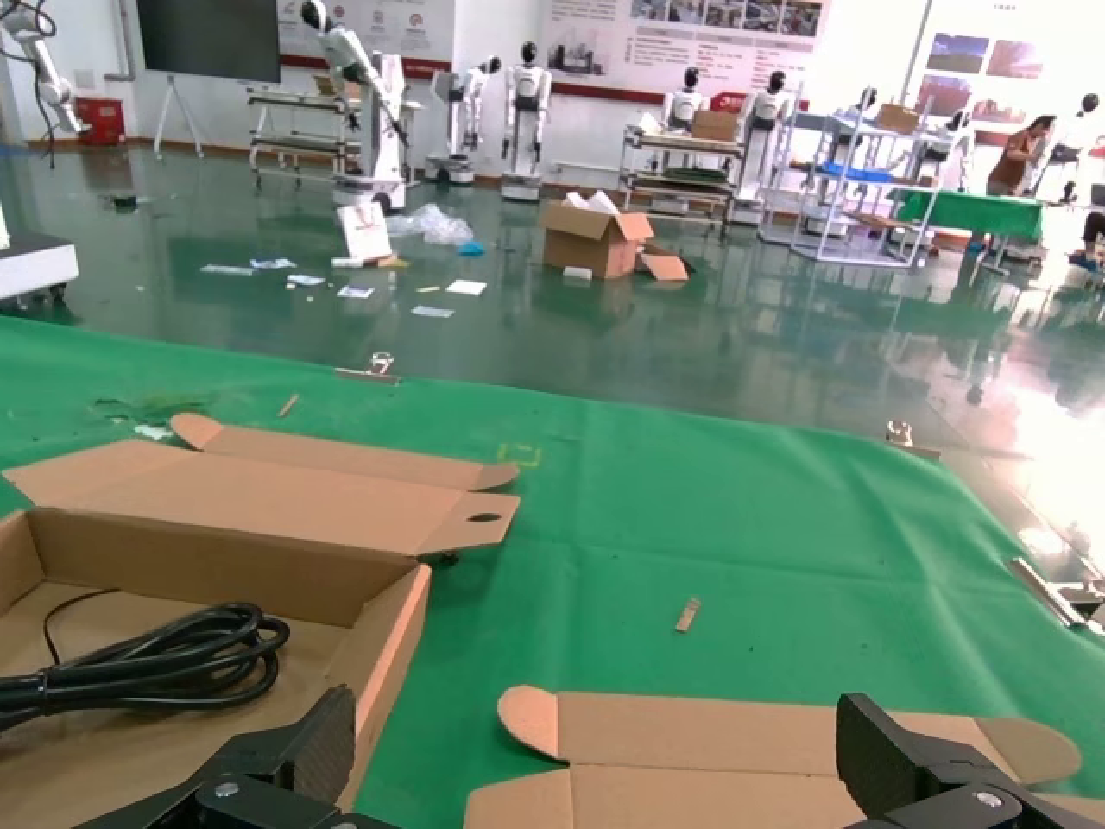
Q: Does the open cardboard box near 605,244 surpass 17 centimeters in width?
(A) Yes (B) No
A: A
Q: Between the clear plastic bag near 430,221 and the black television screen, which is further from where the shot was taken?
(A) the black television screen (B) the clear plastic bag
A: A
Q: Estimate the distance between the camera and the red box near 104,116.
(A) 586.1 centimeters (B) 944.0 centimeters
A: A
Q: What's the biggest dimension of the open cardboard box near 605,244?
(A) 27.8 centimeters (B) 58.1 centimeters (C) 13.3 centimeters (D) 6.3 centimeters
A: B
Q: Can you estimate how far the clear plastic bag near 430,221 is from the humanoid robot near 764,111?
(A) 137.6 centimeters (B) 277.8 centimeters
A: B
